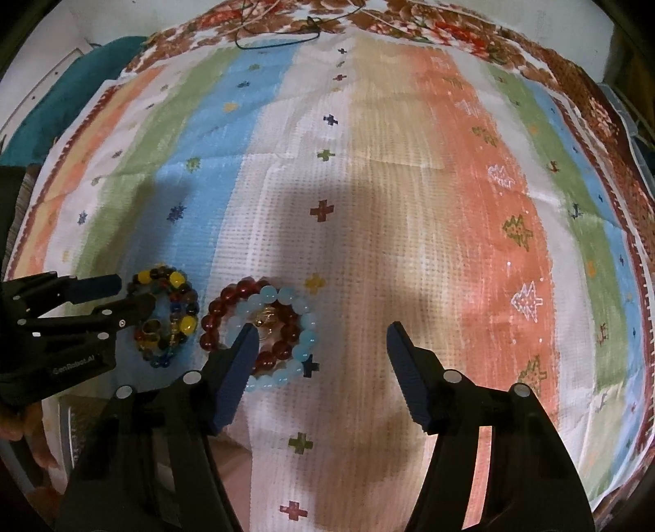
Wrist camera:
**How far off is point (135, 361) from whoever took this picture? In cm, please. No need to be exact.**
It's about 16 centimetres away.

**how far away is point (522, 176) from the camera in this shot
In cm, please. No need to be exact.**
About 22 centimetres from the camera.

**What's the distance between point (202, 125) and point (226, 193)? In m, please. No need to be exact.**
Best guess: 0.14 metres.

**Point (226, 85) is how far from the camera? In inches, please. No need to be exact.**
Maybe 11 inches.

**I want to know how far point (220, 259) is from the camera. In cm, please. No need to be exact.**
19 centimetres or so.

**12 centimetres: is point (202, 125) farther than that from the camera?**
yes

